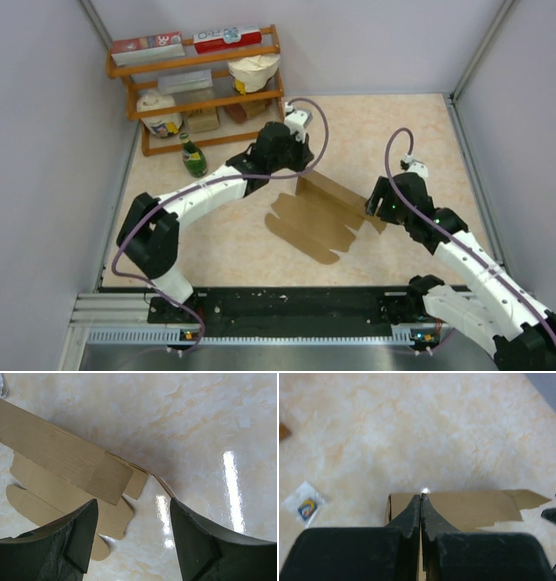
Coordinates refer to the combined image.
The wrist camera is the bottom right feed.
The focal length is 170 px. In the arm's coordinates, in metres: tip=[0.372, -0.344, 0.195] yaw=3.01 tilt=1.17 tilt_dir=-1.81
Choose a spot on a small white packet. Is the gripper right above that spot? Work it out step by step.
Small white packet: at (306, 503)
Spot straight below the gripper: (399, 514)
Gap right in the image ≈ -0.152 m
Gap up in the image ≈ 0.012 m
Image right, in the arm's axes = (cos(yaw), sin(yaw)) = (cos(3.01), sin(3.01)) = (-0.991, 0.131)
Image up, in the arm's axes = (-sin(yaw), cos(yaw)) = (-0.131, -0.991)
Move = gap right × image right + gap up × image up = -0.152 × (-0.991, 0.131) + 0.012 × (-0.131, -0.991) = (0.149, -0.032) m
Target = tip + move = (0.372, -0.344) + (0.149, -0.032) = (0.521, -0.376) m
Length of the move = √(0.149² + (-0.032)²) = 0.152 m
Lined up (within 0.02 m)? 0.152 ≥ 0.02, so no
